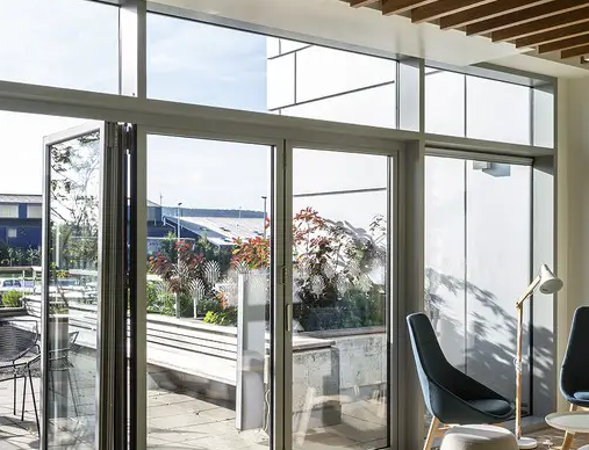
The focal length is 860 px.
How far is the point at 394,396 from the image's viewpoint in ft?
19.2

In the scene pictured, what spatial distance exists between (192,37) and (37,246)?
2495mm

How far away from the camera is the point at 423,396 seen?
17.8 ft

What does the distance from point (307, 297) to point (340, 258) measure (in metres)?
0.36

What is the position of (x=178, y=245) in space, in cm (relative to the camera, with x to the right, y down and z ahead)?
(-64, 11, 489)

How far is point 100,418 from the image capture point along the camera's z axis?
4.63 meters

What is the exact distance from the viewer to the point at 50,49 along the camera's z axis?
14.8ft

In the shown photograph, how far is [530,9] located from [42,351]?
3285 mm

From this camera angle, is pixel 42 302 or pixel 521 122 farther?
pixel 521 122

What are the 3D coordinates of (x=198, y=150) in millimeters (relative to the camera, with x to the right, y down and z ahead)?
(-538, -424, 4966)

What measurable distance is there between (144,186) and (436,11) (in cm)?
179

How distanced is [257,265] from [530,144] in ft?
8.57

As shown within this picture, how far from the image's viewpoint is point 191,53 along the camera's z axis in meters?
4.93

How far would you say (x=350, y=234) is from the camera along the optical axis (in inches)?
222

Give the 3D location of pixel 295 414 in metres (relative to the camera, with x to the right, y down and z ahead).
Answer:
(0.01, 1.18, 5.37)

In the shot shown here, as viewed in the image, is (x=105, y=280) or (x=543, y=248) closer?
(x=105, y=280)

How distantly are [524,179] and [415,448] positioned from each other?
2286mm

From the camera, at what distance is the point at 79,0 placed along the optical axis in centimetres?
465

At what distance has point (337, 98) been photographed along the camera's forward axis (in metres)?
5.57

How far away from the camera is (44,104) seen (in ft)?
14.6

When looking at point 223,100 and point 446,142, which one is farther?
point 446,142
